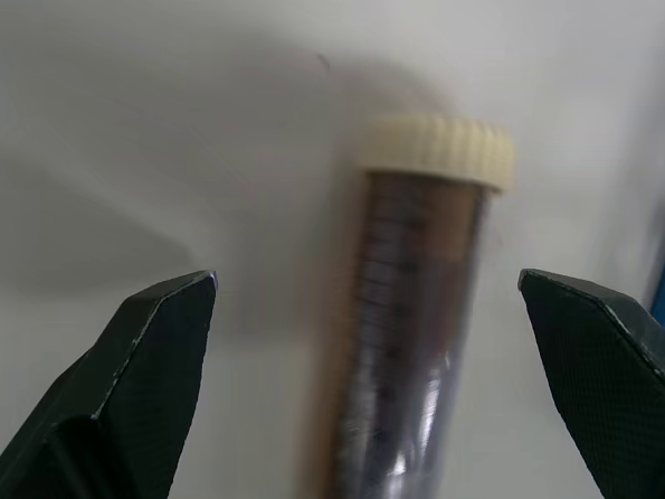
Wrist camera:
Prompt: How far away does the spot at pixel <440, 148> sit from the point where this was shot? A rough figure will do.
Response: Roughly 10 centimeters

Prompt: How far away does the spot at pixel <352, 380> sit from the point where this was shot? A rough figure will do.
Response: Roughly 11 centimeters

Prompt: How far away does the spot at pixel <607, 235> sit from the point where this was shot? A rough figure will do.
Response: Roughly 14 centimeters

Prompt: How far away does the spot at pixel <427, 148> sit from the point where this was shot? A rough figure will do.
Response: Roughly 10 centimeters

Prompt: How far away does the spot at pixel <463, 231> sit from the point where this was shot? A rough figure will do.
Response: Roughly 10 centimeters

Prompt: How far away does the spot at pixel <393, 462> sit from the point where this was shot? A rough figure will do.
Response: Roughly 10 centimeters

